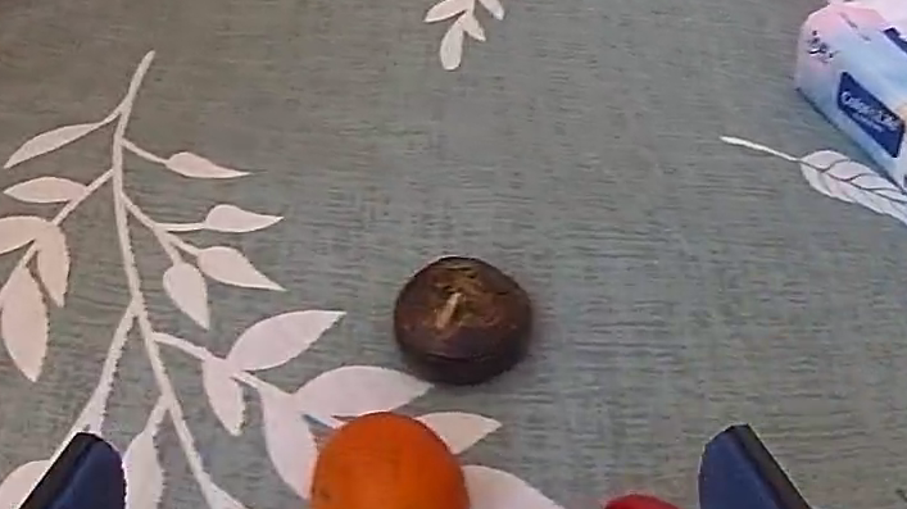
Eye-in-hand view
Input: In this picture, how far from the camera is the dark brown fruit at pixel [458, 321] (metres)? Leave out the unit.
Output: 0.221
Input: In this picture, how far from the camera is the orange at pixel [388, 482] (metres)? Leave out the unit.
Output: 0.167
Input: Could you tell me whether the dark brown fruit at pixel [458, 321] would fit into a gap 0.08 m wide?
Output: Yep
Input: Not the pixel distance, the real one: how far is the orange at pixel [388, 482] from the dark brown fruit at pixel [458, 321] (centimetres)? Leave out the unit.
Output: 6.4
